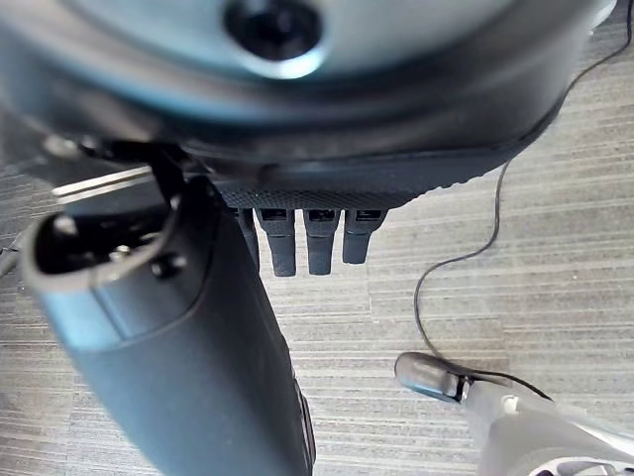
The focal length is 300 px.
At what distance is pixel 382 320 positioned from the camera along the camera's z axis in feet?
1.989

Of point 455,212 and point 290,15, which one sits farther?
point 455,212

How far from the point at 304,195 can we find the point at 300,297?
59.7cm

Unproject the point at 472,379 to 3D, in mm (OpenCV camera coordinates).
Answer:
(275, 230, 528)

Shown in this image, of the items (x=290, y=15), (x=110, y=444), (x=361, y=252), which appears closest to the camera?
(x=290, y=15)

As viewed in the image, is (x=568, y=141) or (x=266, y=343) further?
(x=568, y=141)

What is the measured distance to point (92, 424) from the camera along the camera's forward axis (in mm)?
792

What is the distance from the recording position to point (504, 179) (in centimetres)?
57.9

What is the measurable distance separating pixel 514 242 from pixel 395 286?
23.3 cm

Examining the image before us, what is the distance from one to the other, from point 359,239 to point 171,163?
121mm

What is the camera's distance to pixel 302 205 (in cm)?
8.5

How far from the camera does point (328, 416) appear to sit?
0.617 meters

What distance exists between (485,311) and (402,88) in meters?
0.616

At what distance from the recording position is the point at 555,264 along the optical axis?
0.541m

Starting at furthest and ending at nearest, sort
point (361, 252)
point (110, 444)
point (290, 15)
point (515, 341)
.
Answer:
1. point (110, 444)
2. point (515, 341)
3. point (361, 252)
4. point (290, 15)

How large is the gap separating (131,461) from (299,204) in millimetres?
963

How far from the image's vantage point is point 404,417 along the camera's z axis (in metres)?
0.579

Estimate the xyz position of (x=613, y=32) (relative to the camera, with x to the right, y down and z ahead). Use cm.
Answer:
(60.5, -44.1, 58.6)

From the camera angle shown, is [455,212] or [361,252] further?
[455,212]

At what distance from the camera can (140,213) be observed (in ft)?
0.164

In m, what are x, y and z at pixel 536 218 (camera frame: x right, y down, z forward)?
(0.410, -0.056, 0.556)

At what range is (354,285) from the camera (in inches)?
24.77

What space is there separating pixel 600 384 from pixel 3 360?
1.559 meters
